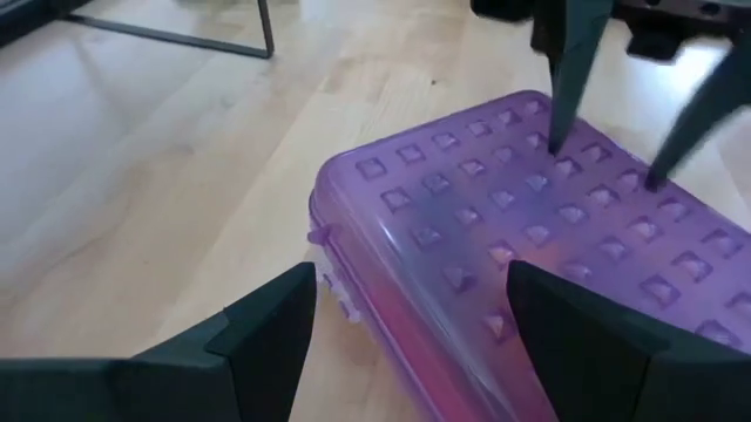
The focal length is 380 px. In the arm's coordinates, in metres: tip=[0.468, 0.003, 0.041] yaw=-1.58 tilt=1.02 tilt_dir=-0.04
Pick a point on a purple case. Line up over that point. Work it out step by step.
Purple case: at (450, 199)
Where the gripper would land: (412, 285)
Error right in the image ≈ 0.015 m
Error up in the image ≈ 0.032 m
Image right, in the arm's axes = (cos(yaw), sin(yaw)) = (cos(-1.58), sin(-1.58)) = (-0.009, -1.000)
Image up, in the arm's axes = (-sin(yaw), cos(yaw)) = (1.000, -0.009)
Move = error right · image right + error up · image up = 0.015 · (-0.009, -1.000) + 0.032 · (1.000, -0.009) = (0.032, -0.015) m
Goal = tip + move = (0.468, 0.003) + (0.032, -0.015) = (0.500, -0.012) m
Distance to move = √(0.032² + (-0.015)²) = 0.035 m
Lined up before the move (within 0.02 m)? 0.035 ≥ 0.02, so no
